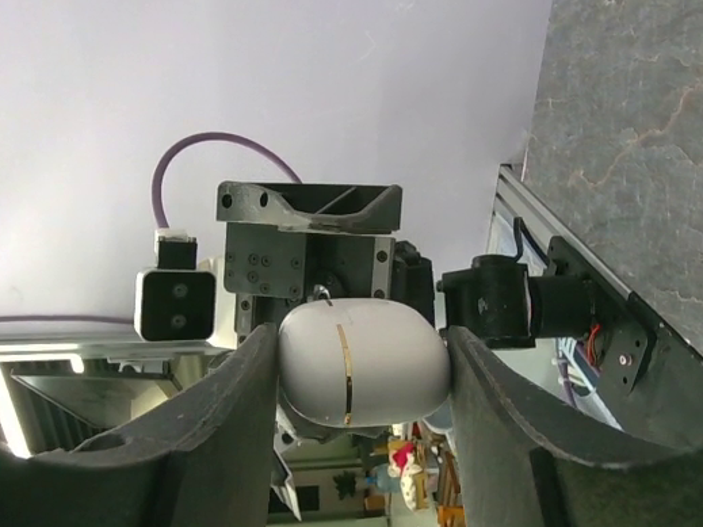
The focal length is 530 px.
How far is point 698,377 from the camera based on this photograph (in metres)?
0.38

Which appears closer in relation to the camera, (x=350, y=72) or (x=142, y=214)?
(x=350, y=72)

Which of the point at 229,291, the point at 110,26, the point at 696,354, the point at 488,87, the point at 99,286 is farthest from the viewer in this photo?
the point at 99,286

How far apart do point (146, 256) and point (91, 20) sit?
0.32 m

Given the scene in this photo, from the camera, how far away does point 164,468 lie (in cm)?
6.0

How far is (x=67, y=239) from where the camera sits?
782mm

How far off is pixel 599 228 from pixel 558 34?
0.791 feet

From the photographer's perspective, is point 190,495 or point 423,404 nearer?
point 190,495

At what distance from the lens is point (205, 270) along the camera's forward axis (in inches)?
12.71

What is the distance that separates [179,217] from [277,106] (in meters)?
0.22

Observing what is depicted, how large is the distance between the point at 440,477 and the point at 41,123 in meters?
3.89

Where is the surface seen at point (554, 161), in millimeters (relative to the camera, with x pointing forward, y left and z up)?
(607, -238, 119)

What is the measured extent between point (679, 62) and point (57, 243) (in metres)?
0.80

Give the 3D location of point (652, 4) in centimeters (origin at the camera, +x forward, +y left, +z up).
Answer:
(42.3, -25.0, 21.5)

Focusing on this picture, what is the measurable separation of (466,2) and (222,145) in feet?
1.23

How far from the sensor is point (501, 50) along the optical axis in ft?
2.30

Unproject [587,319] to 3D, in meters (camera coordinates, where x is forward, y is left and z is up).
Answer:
(0.496, -0.226, -0.053)

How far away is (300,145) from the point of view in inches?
29.30

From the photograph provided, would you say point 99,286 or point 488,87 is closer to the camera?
point 488,87

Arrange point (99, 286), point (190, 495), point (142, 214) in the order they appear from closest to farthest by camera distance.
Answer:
1. point (190, 495)
2. point (142, 214)
3. point (99, 286)

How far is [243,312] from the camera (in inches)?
11.92

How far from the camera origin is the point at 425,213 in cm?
80.8

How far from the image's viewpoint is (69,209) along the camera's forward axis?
2.497 ft
